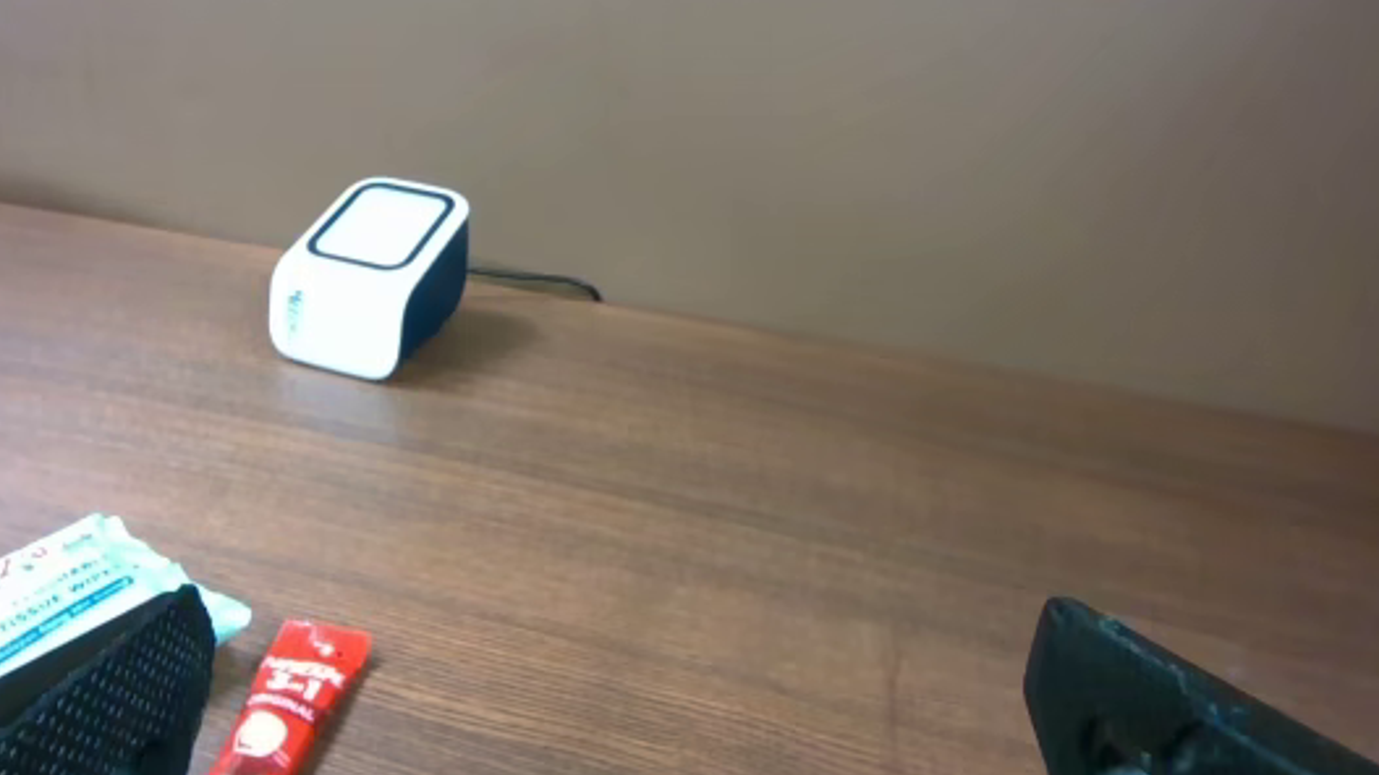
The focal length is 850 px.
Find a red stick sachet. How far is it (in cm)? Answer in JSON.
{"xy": [317, 655], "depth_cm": 30.7}
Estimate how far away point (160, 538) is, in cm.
36.8
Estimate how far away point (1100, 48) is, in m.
0.517
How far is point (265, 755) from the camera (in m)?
0.265
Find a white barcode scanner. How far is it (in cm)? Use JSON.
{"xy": [370, 276], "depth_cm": 49.5}
